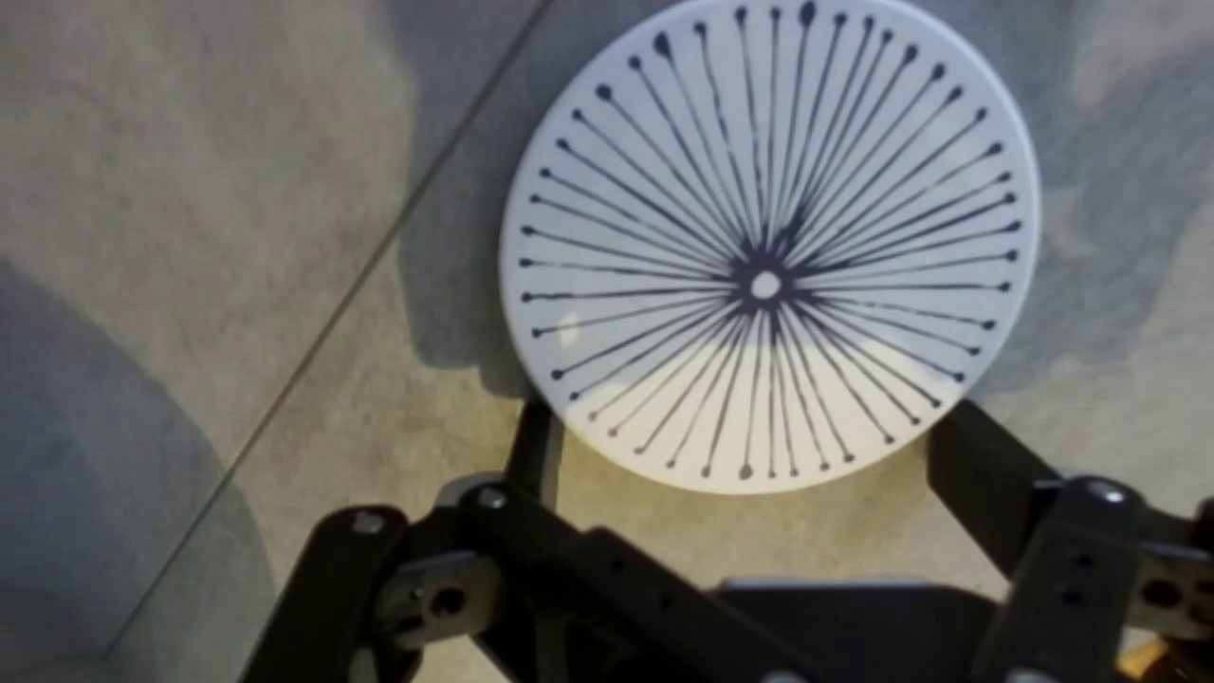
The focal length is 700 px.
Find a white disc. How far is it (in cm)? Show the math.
Position in the image: (769, 249)
Edges: (500, 247), (1038, 247)
Span in pixels = 1038 - 500 = 538 px
Physical span ≈ 10.0 cm
Distance from the camera = focal length · physical span / span in pixels = 700 · 10.0 / 538 = 13.0 cm
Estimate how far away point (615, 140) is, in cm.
12.3
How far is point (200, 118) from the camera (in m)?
0.129
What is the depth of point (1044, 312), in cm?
14.7
